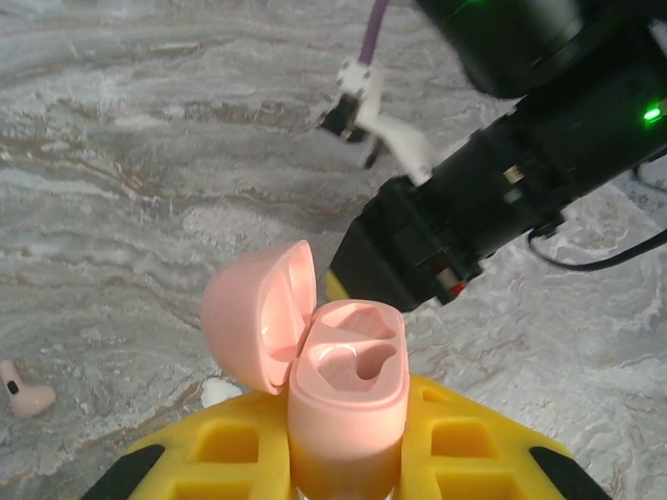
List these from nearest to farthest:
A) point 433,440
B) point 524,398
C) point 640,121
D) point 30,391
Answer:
point 433,440 → point 640,121 → point 30,391 → point 524,398

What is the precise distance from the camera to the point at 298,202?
33.1cm

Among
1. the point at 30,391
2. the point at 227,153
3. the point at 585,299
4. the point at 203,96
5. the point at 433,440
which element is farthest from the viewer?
the point at 585,299

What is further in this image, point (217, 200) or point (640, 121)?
point (217, 200)

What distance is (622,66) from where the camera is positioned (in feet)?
0.531

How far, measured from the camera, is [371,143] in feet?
0.752

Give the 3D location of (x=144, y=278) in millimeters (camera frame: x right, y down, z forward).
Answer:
(-119, 17, 250)

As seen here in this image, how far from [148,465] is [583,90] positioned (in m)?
0.199

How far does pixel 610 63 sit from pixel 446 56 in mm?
482

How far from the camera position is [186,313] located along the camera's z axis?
247 millimetres

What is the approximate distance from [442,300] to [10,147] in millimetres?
290

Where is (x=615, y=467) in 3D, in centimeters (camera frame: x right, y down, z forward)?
(20.4, 15.9, 29.8)

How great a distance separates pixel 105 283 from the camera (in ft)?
0.787

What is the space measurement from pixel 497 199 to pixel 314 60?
13.39 inches

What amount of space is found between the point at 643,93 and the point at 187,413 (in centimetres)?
25.8

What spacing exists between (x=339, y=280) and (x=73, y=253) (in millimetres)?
160

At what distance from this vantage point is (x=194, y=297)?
255 millimetres

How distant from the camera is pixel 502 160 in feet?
0.630

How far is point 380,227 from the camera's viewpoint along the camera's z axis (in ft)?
0.738

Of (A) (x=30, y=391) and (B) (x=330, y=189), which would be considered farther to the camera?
(B) (x=330, y=189)

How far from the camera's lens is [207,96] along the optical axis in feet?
1.191

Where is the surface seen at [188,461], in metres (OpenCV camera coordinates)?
(-0.022, 0.030, 0.058)

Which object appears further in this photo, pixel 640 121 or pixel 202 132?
pixel 202 132
